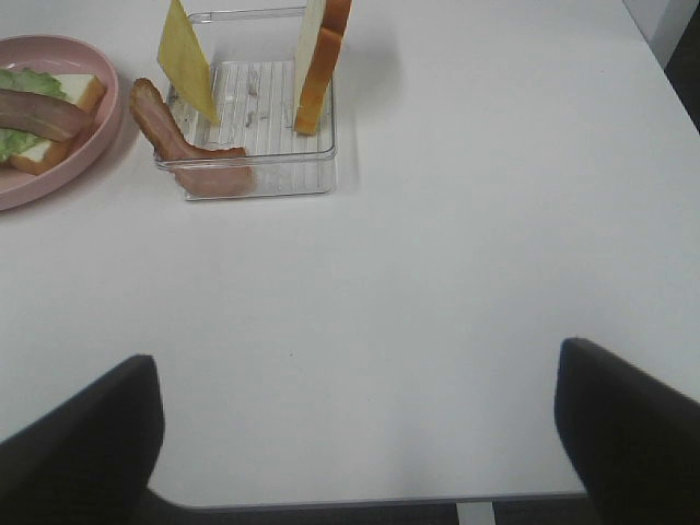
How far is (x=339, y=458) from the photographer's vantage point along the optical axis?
32.1 centimetres

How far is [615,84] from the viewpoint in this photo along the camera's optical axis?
1.625ft

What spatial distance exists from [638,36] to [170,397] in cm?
52.6

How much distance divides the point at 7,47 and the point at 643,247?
1.908 feet

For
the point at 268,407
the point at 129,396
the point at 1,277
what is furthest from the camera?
the point at 1,277

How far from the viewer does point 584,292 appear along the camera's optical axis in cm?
37.6

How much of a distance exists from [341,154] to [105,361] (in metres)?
0.238

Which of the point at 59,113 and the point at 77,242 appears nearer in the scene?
the point at 77,242

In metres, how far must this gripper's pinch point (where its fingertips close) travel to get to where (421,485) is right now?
0.222

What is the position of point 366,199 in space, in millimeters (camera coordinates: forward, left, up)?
(431, -14, 34)

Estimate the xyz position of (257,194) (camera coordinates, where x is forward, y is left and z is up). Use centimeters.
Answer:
(43.4, 7.3, 3.8)

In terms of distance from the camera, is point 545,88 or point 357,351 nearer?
point 357,351

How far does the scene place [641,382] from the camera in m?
0.095

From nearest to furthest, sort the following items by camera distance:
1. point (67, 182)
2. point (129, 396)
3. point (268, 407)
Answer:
point (129, 396), point (268, 407), point (67, 182)

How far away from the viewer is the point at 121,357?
0.363 m

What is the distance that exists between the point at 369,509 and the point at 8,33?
1.940 feet

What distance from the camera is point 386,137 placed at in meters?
0.470

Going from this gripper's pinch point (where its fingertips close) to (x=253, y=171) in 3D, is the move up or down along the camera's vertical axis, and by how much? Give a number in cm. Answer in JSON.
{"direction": "up", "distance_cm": 8.5}

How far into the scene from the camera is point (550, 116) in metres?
0.476

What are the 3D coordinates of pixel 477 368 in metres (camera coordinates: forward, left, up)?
(0.348, -0.081, -0.080)

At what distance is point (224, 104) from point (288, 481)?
33.2cm

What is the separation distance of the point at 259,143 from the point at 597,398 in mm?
404

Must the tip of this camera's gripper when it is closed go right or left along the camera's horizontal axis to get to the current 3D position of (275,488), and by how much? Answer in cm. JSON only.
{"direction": "left", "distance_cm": 4.2}

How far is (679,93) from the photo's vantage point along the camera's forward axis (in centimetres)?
51.6

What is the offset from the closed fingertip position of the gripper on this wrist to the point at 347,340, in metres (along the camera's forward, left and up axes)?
(0.242, 0.002, -0.034)

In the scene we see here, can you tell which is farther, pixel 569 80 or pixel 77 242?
pixel 569 80

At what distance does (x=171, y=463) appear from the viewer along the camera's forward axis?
0.324 metres
